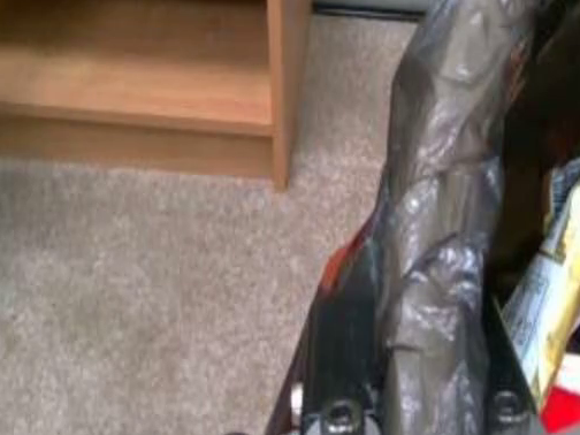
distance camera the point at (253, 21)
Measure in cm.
The camera is 79.6 cm from the point at (253, 21).
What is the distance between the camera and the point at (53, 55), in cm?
Close to 74.7 cm.
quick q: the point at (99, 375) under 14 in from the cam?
Nope
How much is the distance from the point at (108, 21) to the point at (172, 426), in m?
Around 0.454 m.
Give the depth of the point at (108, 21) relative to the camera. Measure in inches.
31.3 in or so.
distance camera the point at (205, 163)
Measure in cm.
Roughly 71.3 cm from the viewpoint.
